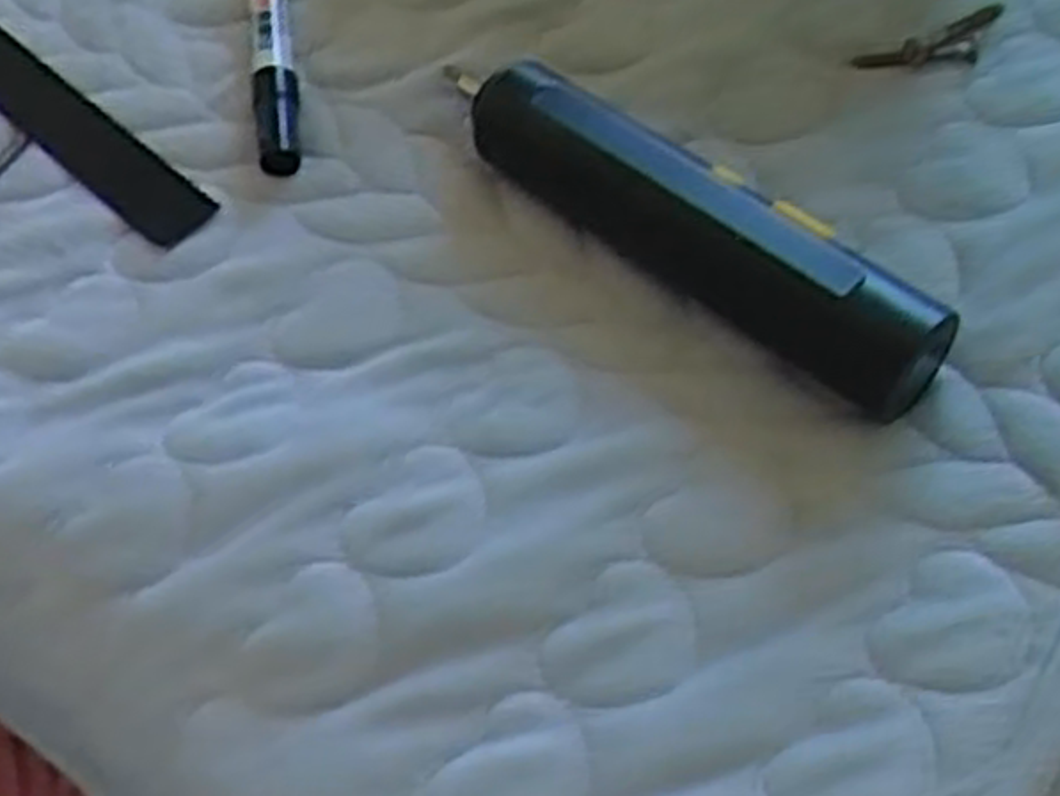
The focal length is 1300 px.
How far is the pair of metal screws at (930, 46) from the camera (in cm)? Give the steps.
Edges: (850, 65), (1004, 5)
Real size across the view ≈ 5.5 cm
Size in the image = √((1004 - 850)² + (65 - 5)²) = 165 px
Distance = focal length × real size / size in the image = 1300 × 5.5 / 165 = 43.3 cm
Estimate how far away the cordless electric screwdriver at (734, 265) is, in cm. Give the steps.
Edges: (446, 68), (931, 382)
Real size across the view ≈ 17.1 cm
Size in the image = √((931 - 446)² + (382 - 68)²) = 578 px
Distance = focal length × real size / size in the image = 1300 × 17.1 / 578 = 38.5 cm
